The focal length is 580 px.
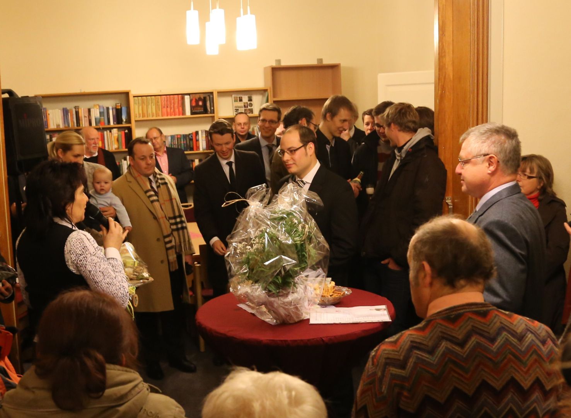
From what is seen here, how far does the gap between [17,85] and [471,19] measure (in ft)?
21.3

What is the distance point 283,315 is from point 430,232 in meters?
1.07

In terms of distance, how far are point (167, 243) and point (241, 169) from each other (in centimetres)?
80

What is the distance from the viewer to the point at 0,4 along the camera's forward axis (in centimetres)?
775

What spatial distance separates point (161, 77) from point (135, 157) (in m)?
4.46

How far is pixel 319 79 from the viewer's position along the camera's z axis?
8.33 meters

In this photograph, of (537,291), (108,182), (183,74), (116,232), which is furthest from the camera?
(183,74)

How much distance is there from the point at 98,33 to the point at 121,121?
1.25m

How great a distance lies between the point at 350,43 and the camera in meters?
8.48

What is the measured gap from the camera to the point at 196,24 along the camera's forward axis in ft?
17.3

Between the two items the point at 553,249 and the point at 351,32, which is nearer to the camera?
the point at 553,249

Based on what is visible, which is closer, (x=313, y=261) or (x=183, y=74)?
(x=313, y=261)

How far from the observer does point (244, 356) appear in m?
2.46

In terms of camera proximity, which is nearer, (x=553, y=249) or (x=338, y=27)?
(x=553, y=249)

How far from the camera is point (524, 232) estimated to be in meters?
2.20

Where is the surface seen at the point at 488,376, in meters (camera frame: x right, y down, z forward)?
(0.51, 0.42, 1.45)

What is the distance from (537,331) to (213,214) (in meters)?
2.99

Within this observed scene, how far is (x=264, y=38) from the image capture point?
833 cm

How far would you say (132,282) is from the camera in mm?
2863

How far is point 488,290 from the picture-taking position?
220cm

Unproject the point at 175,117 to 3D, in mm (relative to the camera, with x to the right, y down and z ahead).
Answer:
(-1535, -1268, 8086)

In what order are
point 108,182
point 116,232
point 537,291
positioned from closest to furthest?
point 537,291, point 116,232, point 108,182

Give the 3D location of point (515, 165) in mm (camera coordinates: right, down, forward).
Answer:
(950, -180, 2402)
